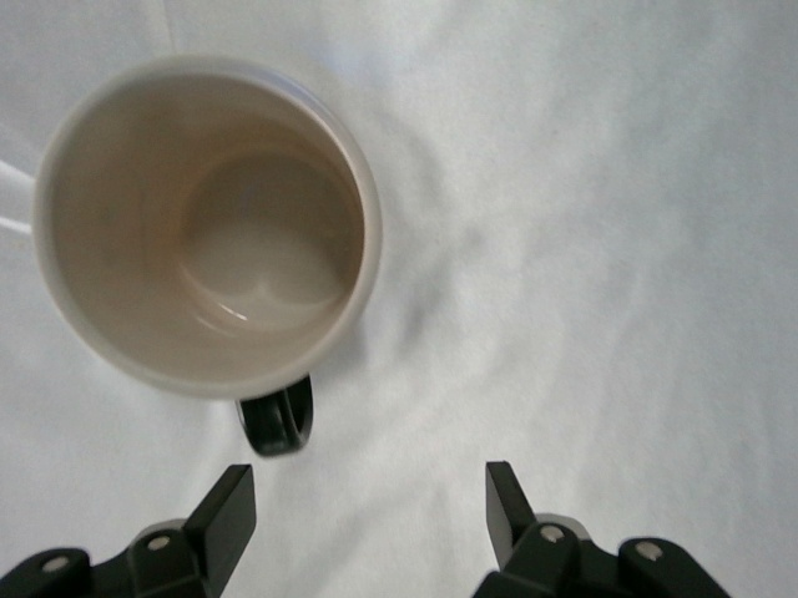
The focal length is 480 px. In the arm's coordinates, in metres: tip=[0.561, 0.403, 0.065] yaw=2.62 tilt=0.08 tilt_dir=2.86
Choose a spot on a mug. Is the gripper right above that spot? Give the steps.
Mug: at (205, 224)
Spot straight below the gripper: (367, 414)
Offset right in the image ≈ -0.069 m
Offset up in the image ≈ 0.090 m
Image right, in the arm's axes = (cos(yaw), sin(yaw)) = (cos(2.62), sin(2.62)) = (-0.867, 0.498)
Image up, in the arm's axes = (-sin(yaw), cos(yaw)) = (-0.498, -0.867)
Move = offset right · image right + offset up · image up = -0.069 · (-0.867, 0.498) + 0.090 · (-0.498, -0.867) = (0.015, -0.112) m
Target = tip + move = (0.561, 0.403) + (0.015, -0.112) = (0.576, 0.291) m
Length of the move = √(0.015² + (-0.112)²) = 0.113 m
Lined up (within 0.02 m)? 0.113 ≥ 0.02, so no
